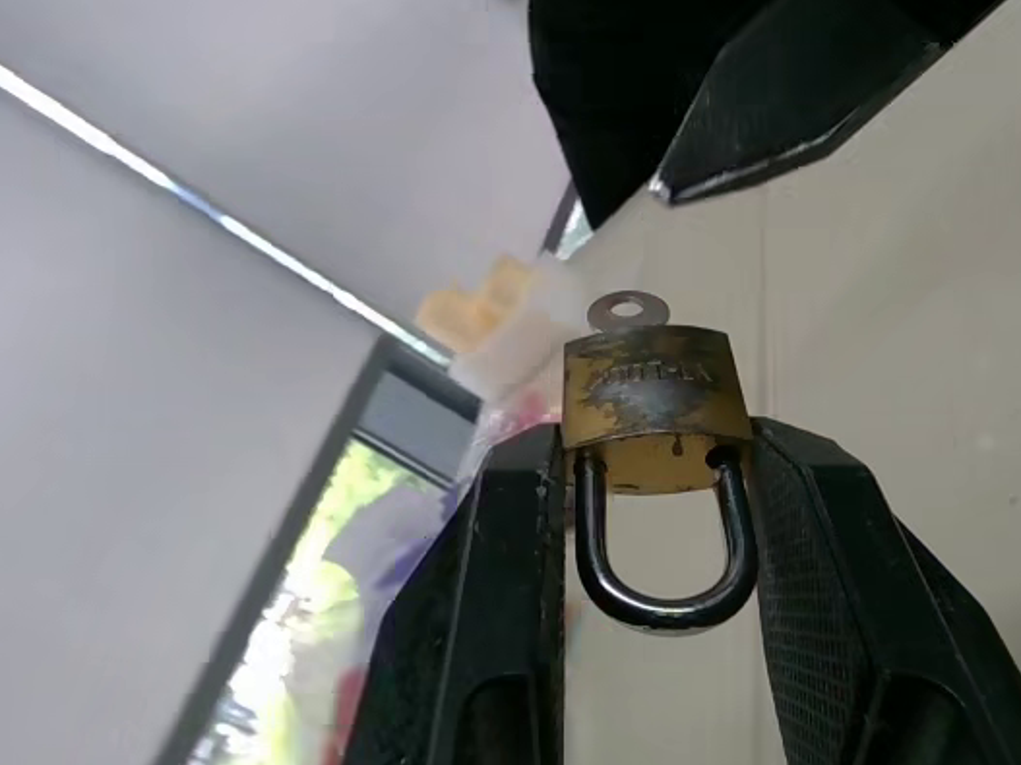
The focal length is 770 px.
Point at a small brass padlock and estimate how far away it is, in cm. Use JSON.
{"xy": [655, 417], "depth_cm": 9.4}
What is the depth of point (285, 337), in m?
0.907
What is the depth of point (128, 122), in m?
0.920
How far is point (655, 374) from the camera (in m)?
0.098
